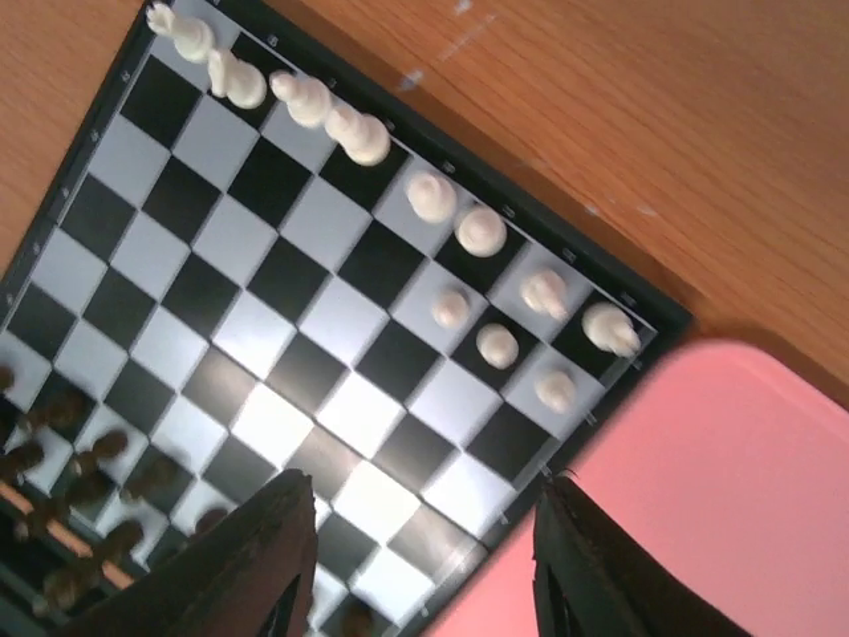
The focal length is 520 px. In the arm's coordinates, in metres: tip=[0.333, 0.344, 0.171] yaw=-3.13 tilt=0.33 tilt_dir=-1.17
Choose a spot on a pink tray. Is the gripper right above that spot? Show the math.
Pink tray: pixel (743, 491)
Going straight down, the gripper lands at: (473, 350)
Gap right in the picture ≈ 0.127 m
Gap up in the picture ≈ -0.067 m
Picture right, in the arm's axes = (cos(yaw), sin(yaw)) = (cos(-3.13), sin(-3.13)) = (-1.000, -0.012)
Picture up, in the arm's axes = (-sin(yaw), cos(yaw)) = (0.012, -1.000)
Move = gap right * picture right + gap up * picture up = 0.127 * (-1.000, -0.012) + (-0.067) * (0.012, -1.000) = (-0.128, 0.065) m
Goal = tip + move = (0.333, 0.344) + (-0.128, 0.065) = (0.205, 0.409) m
Distance to move = sqrt((-0.128)^2 + 0.065^2) = 0.144 m
Lined up (within 0.02 m)? 0.144 >= 0.02, so no
